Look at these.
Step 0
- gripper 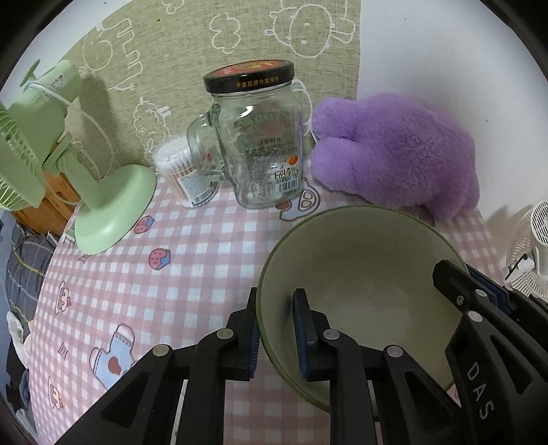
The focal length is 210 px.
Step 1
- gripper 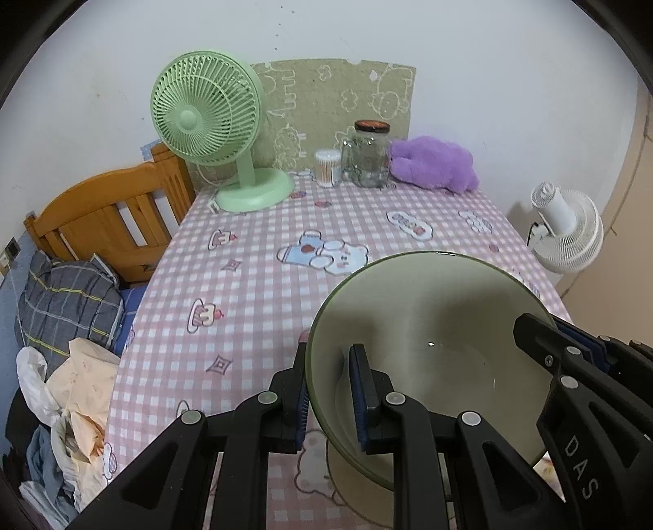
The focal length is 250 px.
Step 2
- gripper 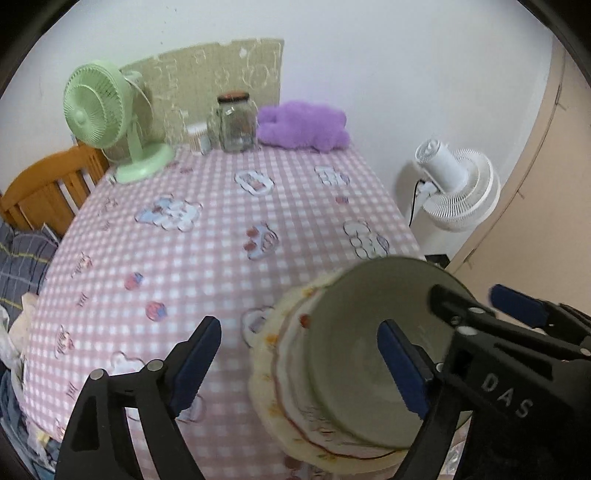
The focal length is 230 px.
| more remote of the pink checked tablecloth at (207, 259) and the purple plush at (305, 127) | the purple plush |
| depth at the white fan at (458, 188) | 0.502 m |
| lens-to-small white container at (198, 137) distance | 0.430 m |
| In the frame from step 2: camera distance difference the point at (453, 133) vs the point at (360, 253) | 0.251 m |
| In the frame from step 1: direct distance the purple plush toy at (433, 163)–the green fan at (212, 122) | 0.443 m |
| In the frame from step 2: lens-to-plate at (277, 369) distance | 0.171 m |
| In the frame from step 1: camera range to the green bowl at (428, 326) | 0.141 m |
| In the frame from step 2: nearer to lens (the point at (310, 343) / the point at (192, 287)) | the point at (310, 343) |
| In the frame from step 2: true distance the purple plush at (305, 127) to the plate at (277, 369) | 0.488 m |
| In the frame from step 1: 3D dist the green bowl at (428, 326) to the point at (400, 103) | 0.543 m |
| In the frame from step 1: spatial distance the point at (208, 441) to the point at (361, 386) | 0.057 m |
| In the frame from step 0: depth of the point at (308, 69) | 0.176 m |
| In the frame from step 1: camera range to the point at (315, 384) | 0.091 m |
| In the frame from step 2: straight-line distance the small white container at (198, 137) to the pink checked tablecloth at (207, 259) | 0.328 m |
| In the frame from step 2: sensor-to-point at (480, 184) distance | 0.446 m |
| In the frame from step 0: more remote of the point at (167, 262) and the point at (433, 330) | the point at (167, 262) |
